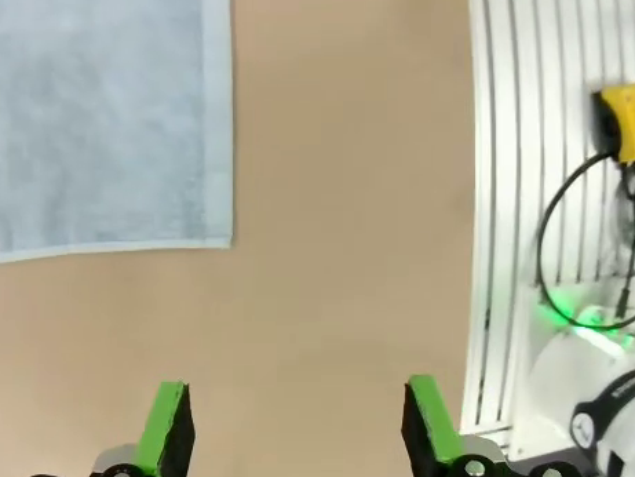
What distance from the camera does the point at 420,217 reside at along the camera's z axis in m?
0.349

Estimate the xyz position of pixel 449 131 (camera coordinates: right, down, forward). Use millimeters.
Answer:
(93, -75, 337)

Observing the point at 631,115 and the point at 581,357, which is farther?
the point at 581,357

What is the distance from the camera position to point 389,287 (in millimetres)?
359

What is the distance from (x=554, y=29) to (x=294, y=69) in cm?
32.7

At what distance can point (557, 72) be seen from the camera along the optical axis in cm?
47.5

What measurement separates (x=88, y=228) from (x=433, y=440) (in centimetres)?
28.8

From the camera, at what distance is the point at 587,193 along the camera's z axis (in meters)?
0.509

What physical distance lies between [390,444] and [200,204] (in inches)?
9.82

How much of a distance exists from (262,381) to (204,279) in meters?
0.091

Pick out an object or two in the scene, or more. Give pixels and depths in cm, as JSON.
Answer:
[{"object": "flat towel", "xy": [39, 77], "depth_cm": 29.4}]

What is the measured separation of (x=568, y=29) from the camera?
0.465m

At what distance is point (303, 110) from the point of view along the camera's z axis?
323 millimetres

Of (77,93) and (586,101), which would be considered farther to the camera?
(586,101)

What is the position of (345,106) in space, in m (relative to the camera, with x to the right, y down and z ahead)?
(0.019, -0.088, 0.326)

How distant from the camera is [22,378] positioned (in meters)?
0.343

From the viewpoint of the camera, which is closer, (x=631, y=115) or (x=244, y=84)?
(x=244, y=84)

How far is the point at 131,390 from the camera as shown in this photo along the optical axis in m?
0.356
